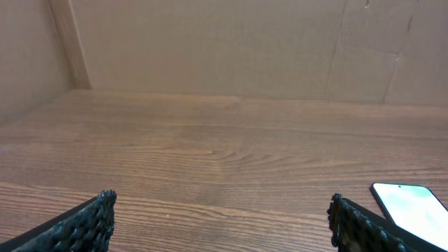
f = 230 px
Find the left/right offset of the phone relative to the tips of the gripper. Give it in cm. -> 24.0 cm to the right.
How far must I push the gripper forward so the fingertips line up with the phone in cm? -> 14.4 cm.
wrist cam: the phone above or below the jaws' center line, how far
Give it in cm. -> 14.8 cm down.
